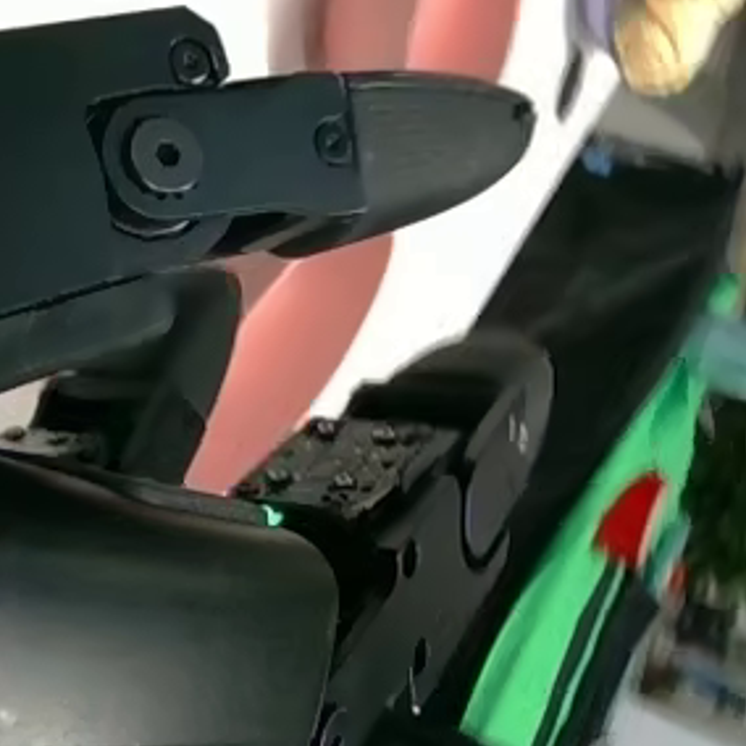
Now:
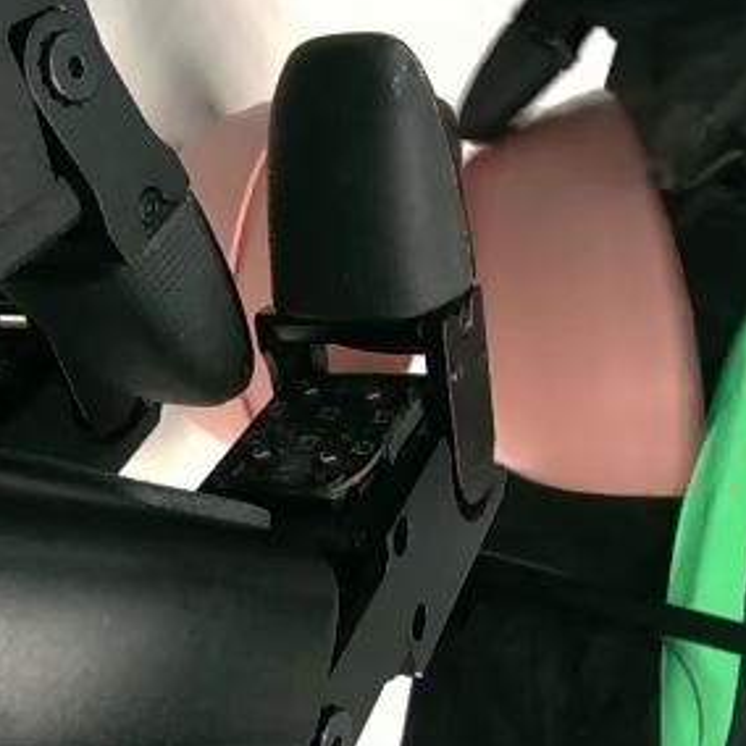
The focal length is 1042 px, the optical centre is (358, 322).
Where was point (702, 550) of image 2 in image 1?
[504, 685]
